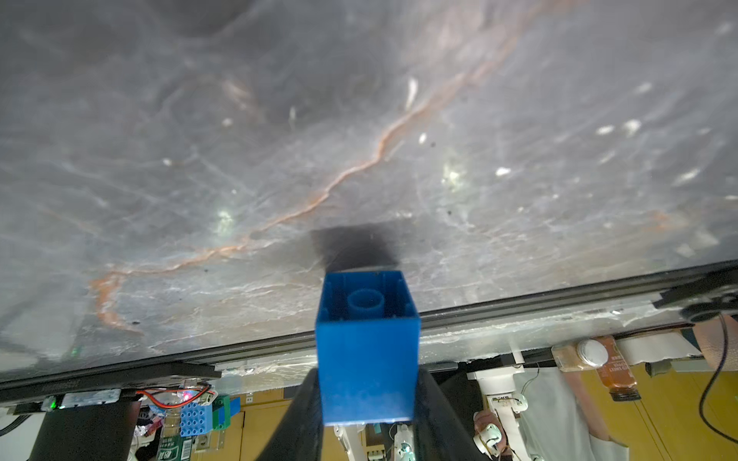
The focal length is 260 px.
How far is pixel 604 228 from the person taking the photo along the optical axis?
0.102m

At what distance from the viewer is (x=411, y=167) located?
0.060 m

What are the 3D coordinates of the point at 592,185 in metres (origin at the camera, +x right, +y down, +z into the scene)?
(0.067, -0.013, 0.076)

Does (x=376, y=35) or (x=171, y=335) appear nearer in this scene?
(x=376, y=35)

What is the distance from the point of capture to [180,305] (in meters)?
0.114

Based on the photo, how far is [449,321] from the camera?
0.678 ft

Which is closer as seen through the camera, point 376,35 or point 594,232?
point 376,35

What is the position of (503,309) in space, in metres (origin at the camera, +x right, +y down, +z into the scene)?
(0.105, 0.055, 0.197)

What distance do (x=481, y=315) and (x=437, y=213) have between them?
0.508 feet

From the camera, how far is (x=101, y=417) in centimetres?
21.9

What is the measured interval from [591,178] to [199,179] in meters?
0.101

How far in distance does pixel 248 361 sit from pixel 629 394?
26.07 inches

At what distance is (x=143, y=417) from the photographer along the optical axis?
9.94 inches

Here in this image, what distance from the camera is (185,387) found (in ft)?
0.729

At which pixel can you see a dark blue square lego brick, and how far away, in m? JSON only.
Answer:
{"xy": [368, 350], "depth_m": 0.079}

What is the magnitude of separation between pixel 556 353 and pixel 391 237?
2.165ft

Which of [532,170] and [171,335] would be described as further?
[171,335]

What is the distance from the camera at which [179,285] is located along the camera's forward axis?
0.319 feet
